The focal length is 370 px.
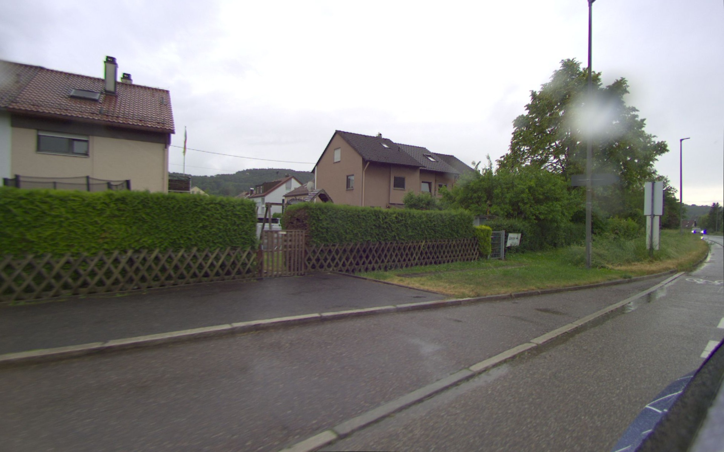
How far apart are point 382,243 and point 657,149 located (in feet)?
67.2

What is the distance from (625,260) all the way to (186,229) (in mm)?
13294

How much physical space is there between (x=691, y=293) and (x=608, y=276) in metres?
1.61

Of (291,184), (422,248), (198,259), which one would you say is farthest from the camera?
(291,184)

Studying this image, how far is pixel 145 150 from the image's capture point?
60.8 ft

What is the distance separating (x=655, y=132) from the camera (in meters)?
21.7

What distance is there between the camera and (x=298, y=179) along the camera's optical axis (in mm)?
70749

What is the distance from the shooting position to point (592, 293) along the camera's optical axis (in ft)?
26.6

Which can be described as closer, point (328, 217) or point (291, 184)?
point (328, 217)

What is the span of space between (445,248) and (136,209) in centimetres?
858

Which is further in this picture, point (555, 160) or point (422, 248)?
point (555, 160)

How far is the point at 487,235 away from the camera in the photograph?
1305cm

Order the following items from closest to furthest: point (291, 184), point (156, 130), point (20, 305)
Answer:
point (20, 305)
point (156, 130)
point (291, 184)

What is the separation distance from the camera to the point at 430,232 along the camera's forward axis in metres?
11.4

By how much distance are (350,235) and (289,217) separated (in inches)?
62.4

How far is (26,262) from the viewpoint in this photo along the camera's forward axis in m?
5.52

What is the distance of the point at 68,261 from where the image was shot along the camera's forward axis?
592 centimetres

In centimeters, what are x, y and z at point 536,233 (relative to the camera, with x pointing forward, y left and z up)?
(1583, -757, -49)

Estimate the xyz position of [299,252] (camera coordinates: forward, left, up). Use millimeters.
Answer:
(8562, 1313, -670)

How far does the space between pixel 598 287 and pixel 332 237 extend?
6343 millimetres

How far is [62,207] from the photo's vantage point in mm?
5803

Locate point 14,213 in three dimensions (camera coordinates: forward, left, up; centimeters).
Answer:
(542, 496, 12)

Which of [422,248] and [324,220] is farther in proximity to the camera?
[422,248]
